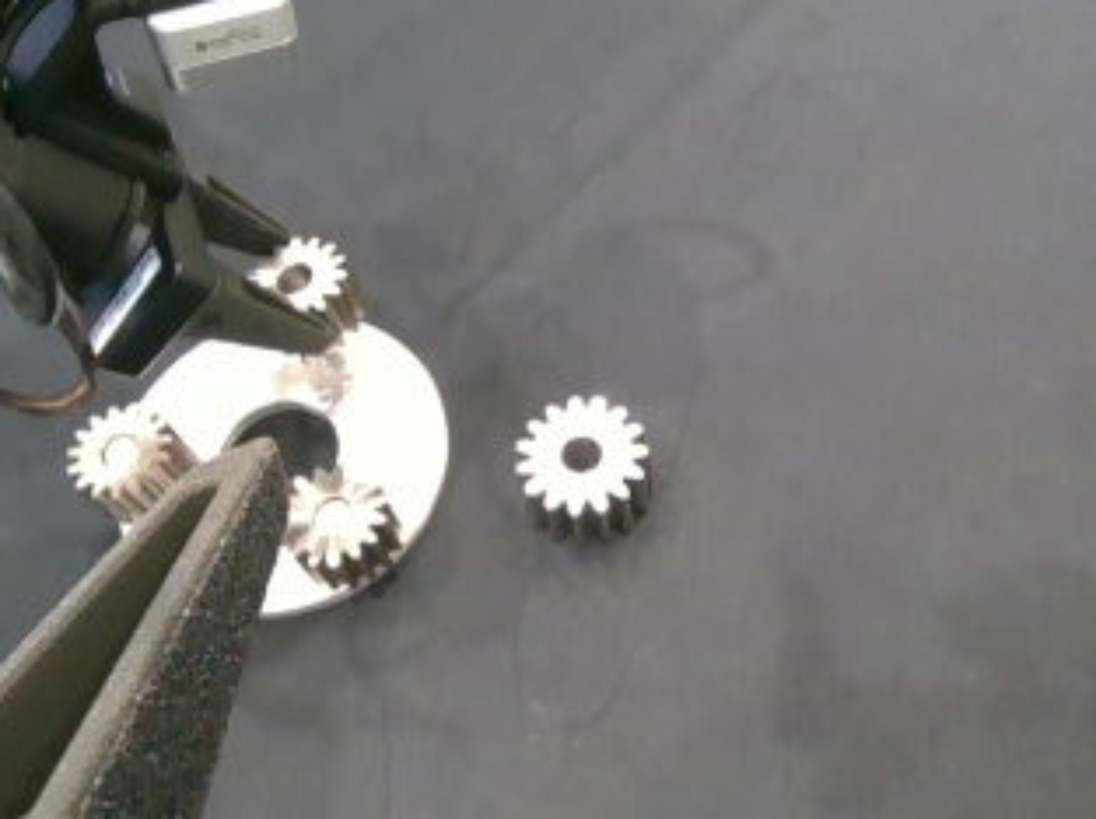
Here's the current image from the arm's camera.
Input: Tell me the width of the smaller gear at x=586, y=456 in the real world. Report lengths in centimetres.
Output: 5.1 centimetres
